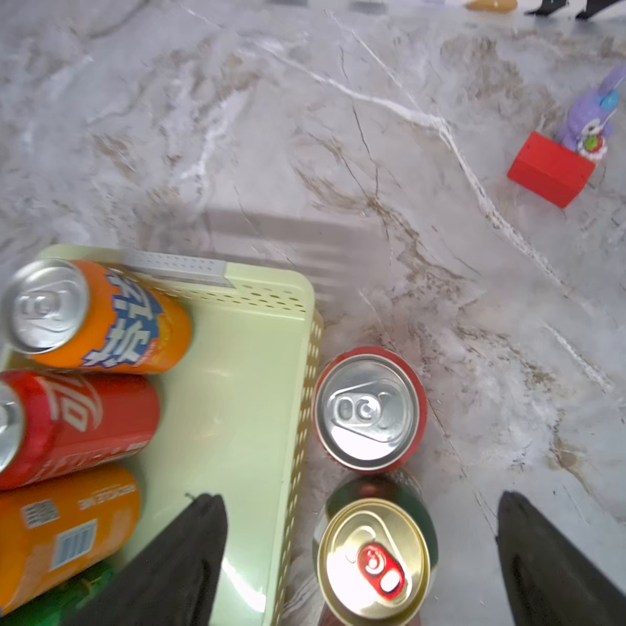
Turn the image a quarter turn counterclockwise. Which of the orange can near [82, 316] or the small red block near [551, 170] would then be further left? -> the small red block
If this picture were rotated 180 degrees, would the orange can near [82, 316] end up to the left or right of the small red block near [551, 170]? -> right
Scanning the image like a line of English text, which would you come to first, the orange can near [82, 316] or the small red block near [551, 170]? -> the orange can
